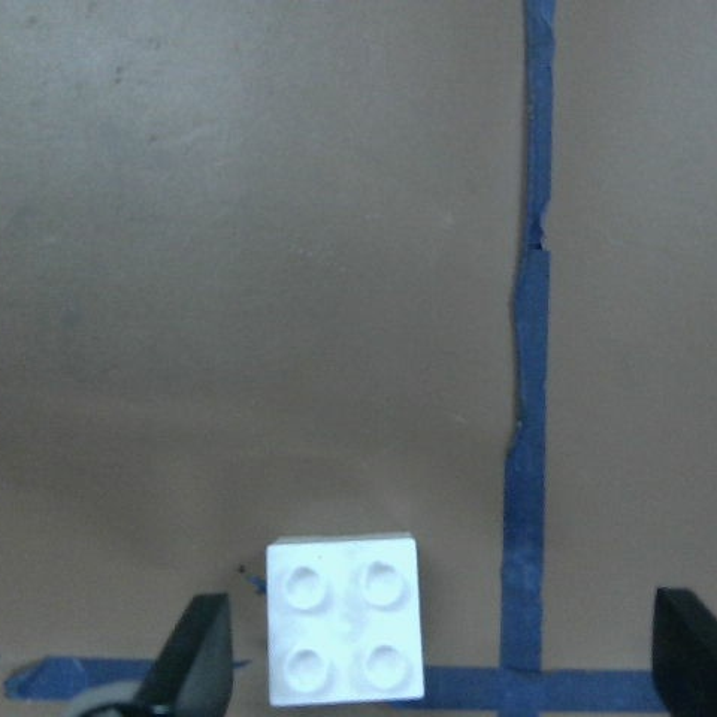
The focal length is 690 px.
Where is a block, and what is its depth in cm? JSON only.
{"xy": [342, 593], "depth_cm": 14.4}
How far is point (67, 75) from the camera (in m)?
0.170
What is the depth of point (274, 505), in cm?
16.5
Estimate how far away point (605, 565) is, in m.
0.167
